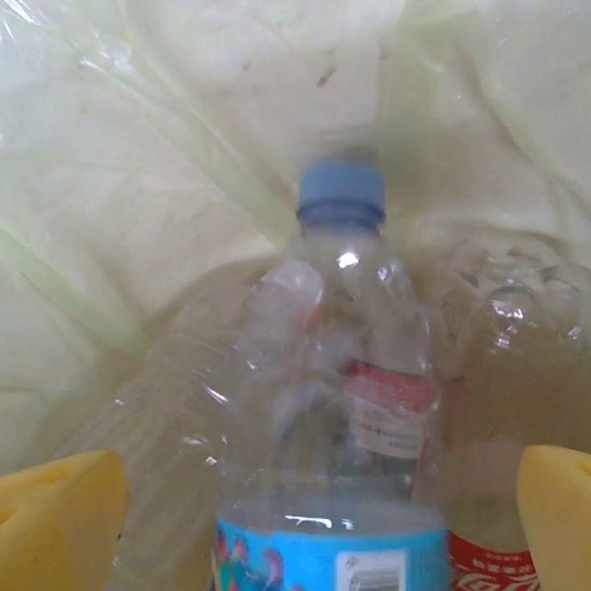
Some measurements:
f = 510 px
The left/right gap between the gripper fingers and the blue-capped bottle at pixel (342, 411) measures 5 mm to the right.
Along the camera's viewing axis, the blue-capped bottle at pixel (342, 411) is 110 mm out.
